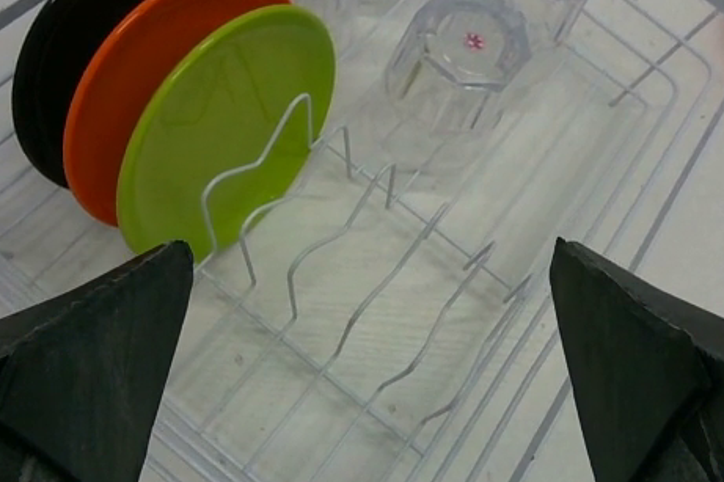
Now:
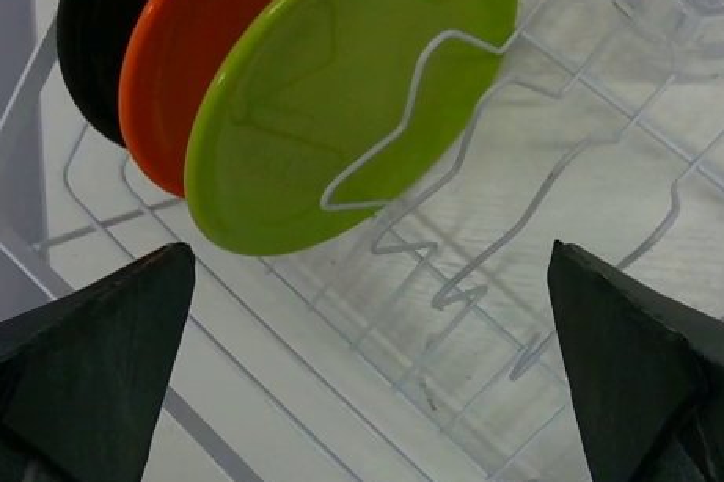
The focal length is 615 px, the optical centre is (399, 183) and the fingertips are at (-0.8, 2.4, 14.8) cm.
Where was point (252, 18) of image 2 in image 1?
[188, 50]
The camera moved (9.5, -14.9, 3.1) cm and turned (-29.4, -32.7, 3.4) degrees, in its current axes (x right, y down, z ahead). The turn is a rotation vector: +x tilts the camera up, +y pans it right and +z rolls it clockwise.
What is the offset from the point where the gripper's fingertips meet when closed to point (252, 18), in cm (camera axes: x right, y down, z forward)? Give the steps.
Match in image 1: (188, 50)
Lens distortion: small
Without the rotation = (188, 50) rotated by (29.4, 32.7, -3.4) degrees = (529, -351)
Parallax in y = -351 - 18 = -369 px
Pixels from centre = -351 - 183 = -534 px
Depth = (focal length * move down - pixels from centre * move ahead) / parallax = (615 * (-14.9) - (-534) * 3.1) / (-369) = (-9163.5 - (-1655.4)) / (-369) = -7508.1 / (-369) = 20.3 cm
Right of the camera = (x - centre x) * depth / focal length = (252 - 399) * 20.3 / 615 = -4.9 cm
Down from the camera = (y - centre y) * depth / focal length = (18 - 183) * 20.3 / 615 = -5.4 cm
From the fingertips = (right, down, depth) - fingertips = (-4.9, -5.4, 20.3) - (-0.8, 2.4, 14.8) = (-4.1, -7.8, 5.5) cm
Would closing now pinch that exact spot? no
